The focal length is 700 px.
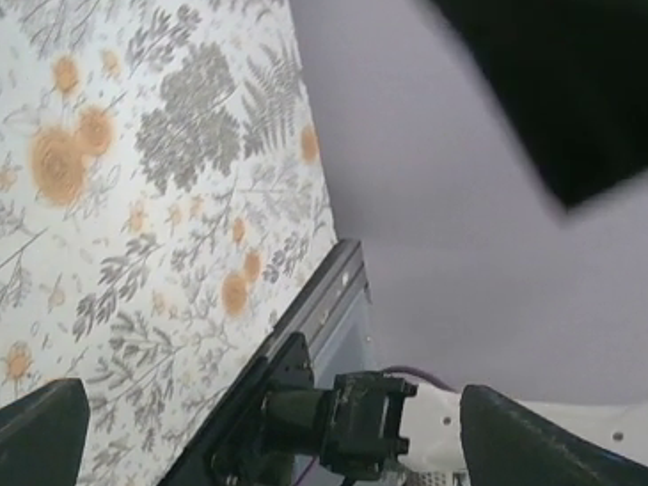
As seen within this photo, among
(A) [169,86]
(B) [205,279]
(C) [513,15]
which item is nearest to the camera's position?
(C) [513,15]

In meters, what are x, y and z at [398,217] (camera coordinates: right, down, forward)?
(0.085, -0.028, 0.819)

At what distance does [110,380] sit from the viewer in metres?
0.443

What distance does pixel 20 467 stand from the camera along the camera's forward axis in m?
0.107

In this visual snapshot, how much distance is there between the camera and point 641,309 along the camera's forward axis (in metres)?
0.764

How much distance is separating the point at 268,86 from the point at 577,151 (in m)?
0.506

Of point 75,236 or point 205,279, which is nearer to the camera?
point 75,236

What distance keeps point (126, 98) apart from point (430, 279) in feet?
1.565

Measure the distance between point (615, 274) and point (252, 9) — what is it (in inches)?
18.07

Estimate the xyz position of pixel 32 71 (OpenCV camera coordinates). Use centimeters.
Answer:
(-16.5, -9.7, 39.4)

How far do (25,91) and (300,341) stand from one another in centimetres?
39.4

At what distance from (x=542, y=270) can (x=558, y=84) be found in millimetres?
634

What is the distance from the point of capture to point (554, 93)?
0.185 metres

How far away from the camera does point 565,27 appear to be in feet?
0.581

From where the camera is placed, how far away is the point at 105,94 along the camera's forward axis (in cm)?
45.1

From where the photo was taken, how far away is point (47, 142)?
402 mm

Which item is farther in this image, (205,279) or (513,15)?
(205,279)

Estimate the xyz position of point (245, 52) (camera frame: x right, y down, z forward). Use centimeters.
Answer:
(-6.9, -16.6, 62.5)

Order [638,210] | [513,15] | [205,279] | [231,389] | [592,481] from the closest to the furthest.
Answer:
[592,481], [513,15], [205,279], [231,389], [638,210]

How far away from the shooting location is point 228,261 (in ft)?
1.921

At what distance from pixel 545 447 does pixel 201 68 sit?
1.638 feet

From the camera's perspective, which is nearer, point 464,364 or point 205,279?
point 205,279

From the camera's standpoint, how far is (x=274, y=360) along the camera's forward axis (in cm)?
65.0
